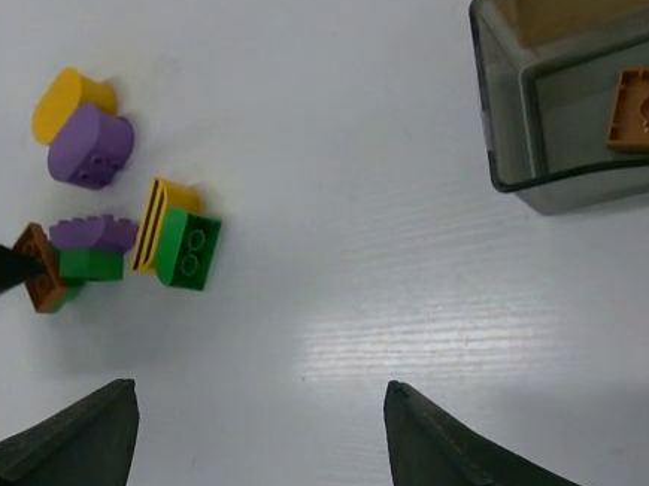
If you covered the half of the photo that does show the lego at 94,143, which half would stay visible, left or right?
Right

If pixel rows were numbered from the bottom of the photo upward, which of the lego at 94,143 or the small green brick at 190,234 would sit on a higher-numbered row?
The lego

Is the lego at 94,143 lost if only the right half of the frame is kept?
Yes

